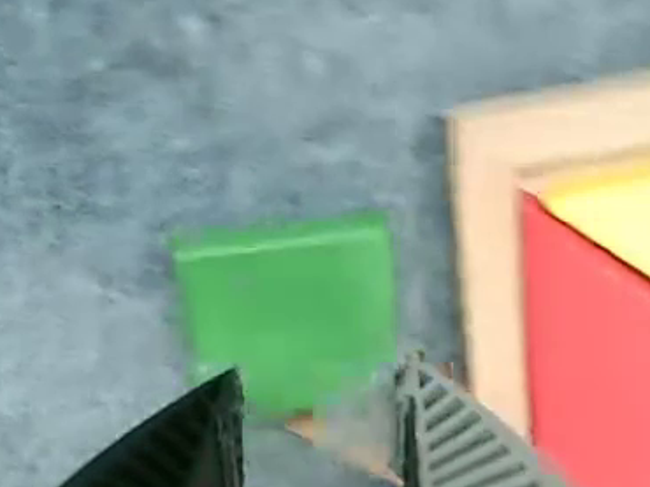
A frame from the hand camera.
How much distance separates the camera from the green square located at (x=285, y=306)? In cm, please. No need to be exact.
The depth is 13 centimetres.
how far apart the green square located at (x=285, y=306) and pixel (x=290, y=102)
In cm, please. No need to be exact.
It comes to 3 centimetres.
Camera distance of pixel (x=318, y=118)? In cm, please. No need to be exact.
About 13 centimetres.
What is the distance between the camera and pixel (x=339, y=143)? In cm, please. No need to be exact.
13 centimetres.
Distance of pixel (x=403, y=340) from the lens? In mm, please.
I'd estimate 146 millimetres.
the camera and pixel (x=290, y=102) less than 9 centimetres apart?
no
